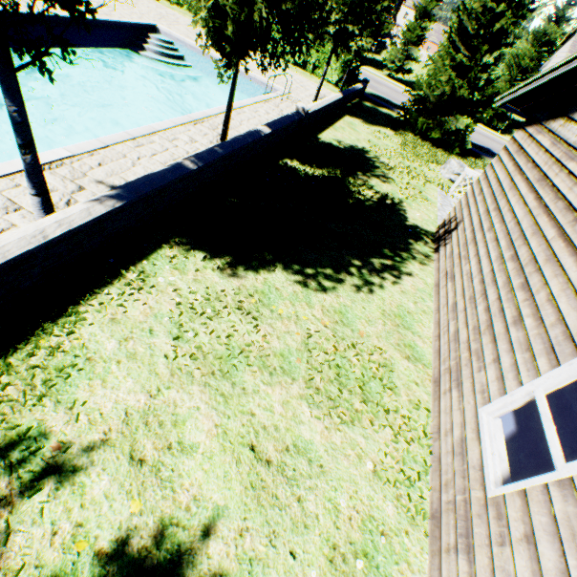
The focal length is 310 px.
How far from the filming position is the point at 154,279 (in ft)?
15.9

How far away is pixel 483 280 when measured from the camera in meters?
5.45

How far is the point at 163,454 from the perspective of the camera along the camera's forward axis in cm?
333

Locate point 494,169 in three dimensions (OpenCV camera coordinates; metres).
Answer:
(5.19, -3.00, 7.70)

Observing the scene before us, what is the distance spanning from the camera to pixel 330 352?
5039mm

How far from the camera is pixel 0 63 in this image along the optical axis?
3.36 m

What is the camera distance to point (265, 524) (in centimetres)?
321

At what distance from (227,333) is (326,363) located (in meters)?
1.61

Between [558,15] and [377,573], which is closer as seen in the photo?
[377,573]

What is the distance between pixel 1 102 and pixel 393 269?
13.9 m

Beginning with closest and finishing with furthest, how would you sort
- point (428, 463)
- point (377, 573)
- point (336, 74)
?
1. point (377, 573)
2. point (428, 463)
3. point (336, 74)

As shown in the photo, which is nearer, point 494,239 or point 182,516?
point 182,516

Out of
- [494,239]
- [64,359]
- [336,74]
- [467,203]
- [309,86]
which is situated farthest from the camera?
[336,74]

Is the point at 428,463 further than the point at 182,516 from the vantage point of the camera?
Yes

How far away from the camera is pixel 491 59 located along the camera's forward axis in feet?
47.4

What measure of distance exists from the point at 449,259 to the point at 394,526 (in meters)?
5.81

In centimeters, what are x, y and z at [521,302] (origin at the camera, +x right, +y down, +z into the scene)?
(322, 19, 425)

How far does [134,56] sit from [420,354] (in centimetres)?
1828

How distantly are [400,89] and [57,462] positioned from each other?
121ft

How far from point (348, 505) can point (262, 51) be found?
9053 mm

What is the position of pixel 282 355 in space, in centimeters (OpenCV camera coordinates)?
(-9, 103, 468)

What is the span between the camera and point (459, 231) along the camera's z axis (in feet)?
25.3

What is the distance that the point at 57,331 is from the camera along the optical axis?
380 cm
